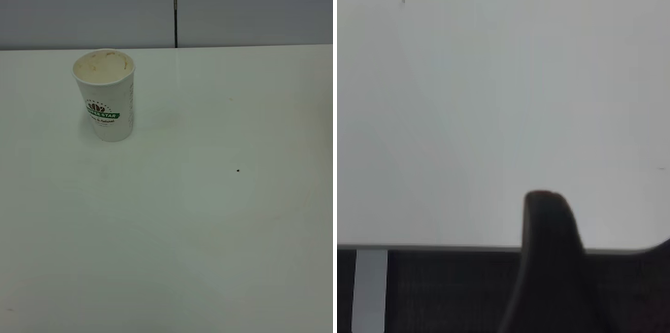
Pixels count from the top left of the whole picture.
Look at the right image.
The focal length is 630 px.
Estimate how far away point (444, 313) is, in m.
1.20
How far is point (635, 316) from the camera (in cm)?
119.4
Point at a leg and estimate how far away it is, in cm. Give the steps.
Pixel: (371, 292)
Edge pixels: (353, 290), (385, 291)
Apparent size = √((385 − 353)² + (291 − 290)²) = 32 px
Actual size ≈ 6.1 cm
Distance from the camera = focal length × actual size / apparent size = 630 × 6.1 / 32 = 120.1 cm
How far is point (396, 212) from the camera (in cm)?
47.8
